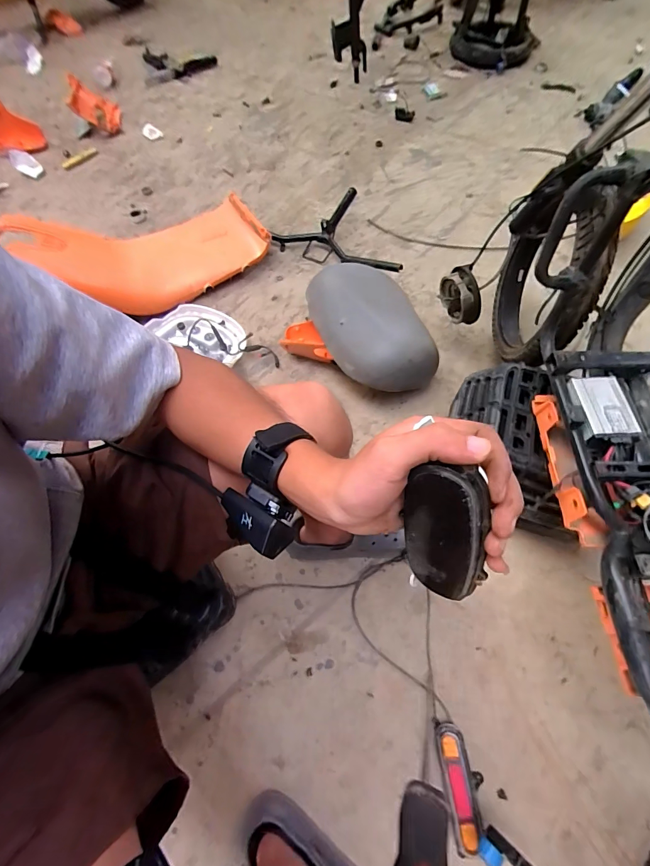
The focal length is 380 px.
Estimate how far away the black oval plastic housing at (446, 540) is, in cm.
25.6
